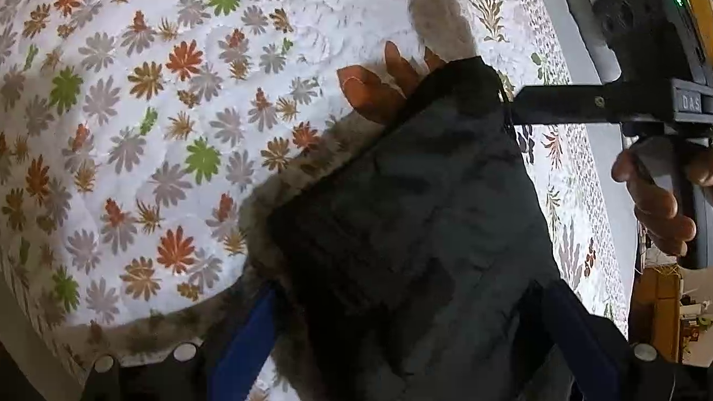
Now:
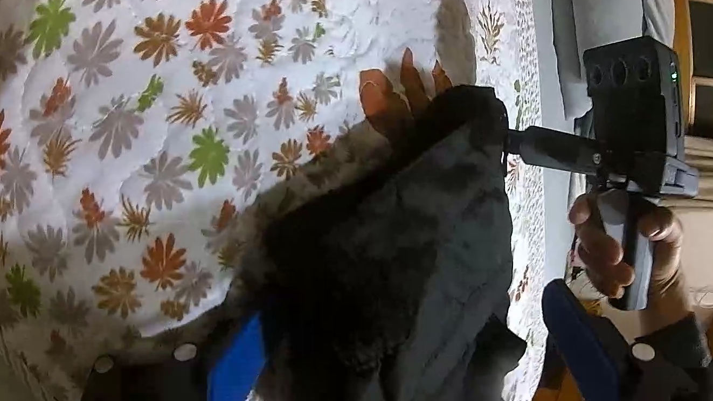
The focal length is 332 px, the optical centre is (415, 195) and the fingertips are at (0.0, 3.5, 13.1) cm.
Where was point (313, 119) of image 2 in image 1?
[296, 117]
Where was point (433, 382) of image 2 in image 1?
[461, 354]
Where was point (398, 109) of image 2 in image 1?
[390, 97]
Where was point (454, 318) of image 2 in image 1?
[474, 286]
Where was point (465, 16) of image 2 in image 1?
[451, 1]
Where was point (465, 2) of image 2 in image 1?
out of view
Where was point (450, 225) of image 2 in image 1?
[446, 190]
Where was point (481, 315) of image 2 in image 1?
[513, 282]
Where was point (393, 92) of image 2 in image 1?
[381, 83]
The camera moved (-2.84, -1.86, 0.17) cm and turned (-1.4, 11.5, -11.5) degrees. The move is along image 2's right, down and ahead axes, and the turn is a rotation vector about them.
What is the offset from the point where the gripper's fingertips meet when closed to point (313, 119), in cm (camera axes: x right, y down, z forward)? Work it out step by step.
Match in image 1: (296, 117)
Lens distortion: small
Corrected for the turn = (296, 117) rotated by (1.4, -11.5, 11.5) degrees = (235, 69)
Parallax in x = 235 - 313 = -78 px
Pixels from centre = 235 - 415 = -180 px
Depth = (focal length * move right - pixels from centre * move ahead) / parallax = (332 * (-2.84) - (-180) * 0.17) / (-78) = (-942.88 - (-30.6)) / (-78) = -912.28 / (-78) = 11.7 cm
Right of the camera: about -3.8 cm
Down from the camera: about -2.8 cm
Offset = (right, down, depth) - fingertips = (-3.8, -2.8, 11.7) - (0.0, 3.5, 13.1) = (-3.8, -6.3, -1.4) cm
Between the fingers? no
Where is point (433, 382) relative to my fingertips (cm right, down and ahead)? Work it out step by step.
Match in image 1: (461, 354)
Lens distortion: noticeable, but triangulation still works here
Corrected for the turn = (461, 354) rotated by (1.4, -11.5, 11.5) degrees = (363, 344)
Parallax in x = 363 - 433 = -70 px
Pixels from centre = 363 - 415 = -52 px
Depth = (focal length * move right - pixels from centre * move ahead) / parallax = (332 * (-2.84) - (-52) * 0.17) / (-70) = (-942.88 - (-8.84)) / (-70) = -934.04 / (-70) = 13.3 cm
Right of the camera: about 0.8 cm
Down from the camera: about 8.5 cm
Offset = (right, down, depth) - fingertips = (0.8, 8.5, 13.3) - (0.0, 3.5, 13.1) = (0.8, 5.0, 0.2) cm
Between the fingers? no
